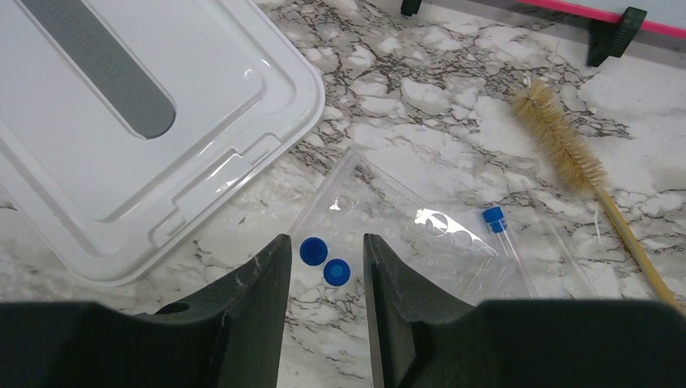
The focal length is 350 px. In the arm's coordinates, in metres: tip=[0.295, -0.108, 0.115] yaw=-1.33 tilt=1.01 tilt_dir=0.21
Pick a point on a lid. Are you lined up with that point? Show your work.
Lid: pixel (163, 92)
Going straight down, the gripper lands at: (326, 244)
Offset right in the picture ≈ -0.114 m
Offset up in the picture ≈ 0.103 m
Picture right, in the arm's axes = (cos(yaw), sin(yaw)) = (cos(-1.33), sin(-1.33)) = (0.238, -0.971)
Picture up, in the arm's axes = (-sin(yaw), cos(yaw)) = (0.971, 0.238)
Move = offset right × picture right + offset up × picture up = -0.114 × (0.238, -0.971) + 0.103 × (0.971, 0.238) = (0.073, 0.135) m
Target = tip + move = (0.295, -0.108) + (0.073, 0.135) = (0.368, 0.027) m
Distance to move = √(0.073² + 0.135²) = 0.153 m
Lined up (within 0.02 m)? 0.153 ≥ 0.02, so no
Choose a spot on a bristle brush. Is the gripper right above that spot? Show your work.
Bristle brush: pixel (536, 107)
Going straight down, the gripper lands at: (326, 244)
Offset right in the picture ≈ 0.149 m
Offset up in the picture ≈ 0.096 m
Picture right, in the arm's axes = (cos(yaw), sin(yaw)) = (cos(-1.33), sin(-1.33)) = (0.238, -0.971)
Picture up, in the arm's axes = (-sin(yaw), cos(yaw)) = (0.971, 0.238)
Move = offset right × picture right + offset up × picture up = 0.149 × (0.238, -0.971) + 0.096 × (0.971, 0.238) = (0.129, -0.122) m
Target = tip + move = (0.295, -0.108) + (0.129, -0.122) = (0.424, -0.230) m
Distance to move = √(0.129² + (-0.122)²) = 0.178 m
Lined up (within 0.02 m)? 0.178 ≥ 0.02, so no
